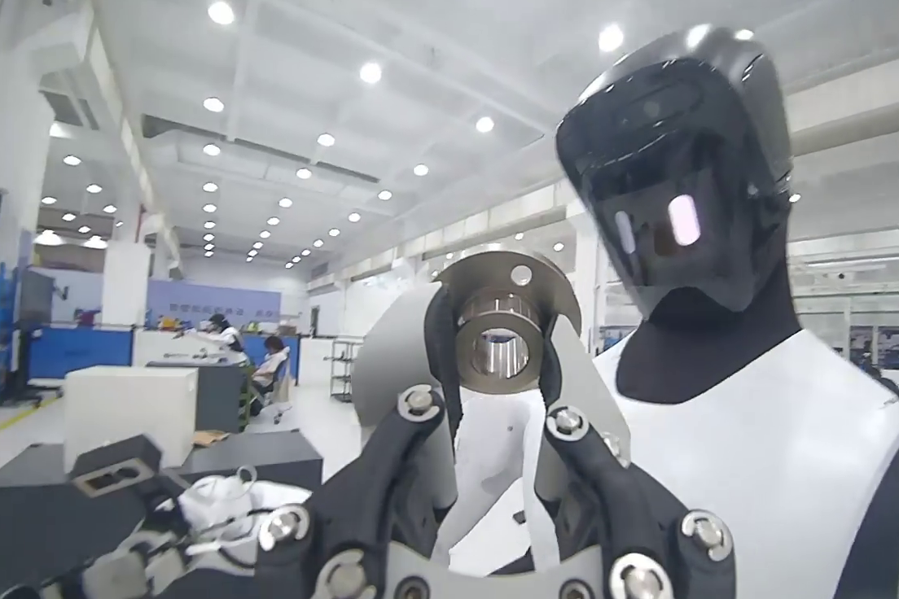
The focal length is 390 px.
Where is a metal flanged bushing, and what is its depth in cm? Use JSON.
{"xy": [505, 298], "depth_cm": 13.8}
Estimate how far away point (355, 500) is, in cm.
7.1
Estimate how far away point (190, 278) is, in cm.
739.9
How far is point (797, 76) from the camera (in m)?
4.799
